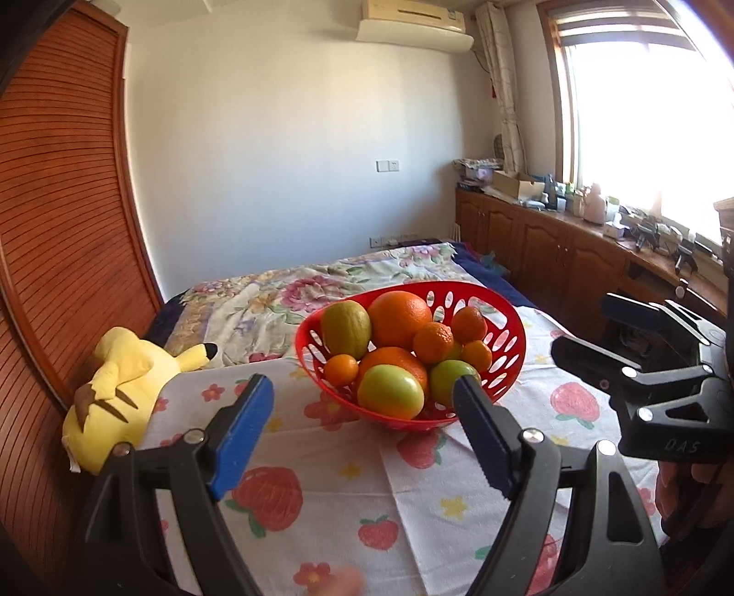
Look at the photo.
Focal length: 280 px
Checking: how far is the red basket at x=509, y=362 from my camera right now?
265 millimetres
Give an estimate of the distance between the red basket at x=509, y=362 and the spot at pixel x=551, y=238.
1430 millimetres
Do you think the spot at pixel x=201, y=279 or the spot at pixel x=414, y=346 is closer to the camera?
The spot at pixel x=414, y=346
the strawberry-print cloth at x=367, y=486 further than 160 millimetres from cam
Yes
Farther one, the spot at pixel x=551, y=238 or the spot at pixel x=351, y=431?
The spot at pixel x=551, y=238
Distance, the spot at pixel x=414, y=346 to the strawberry-print cloth at x=367, y=486?
154 millimetres
distance from the spot at pixel x=149, y=167 to the spot at pixel x=351, y=375?
2213 millimetres
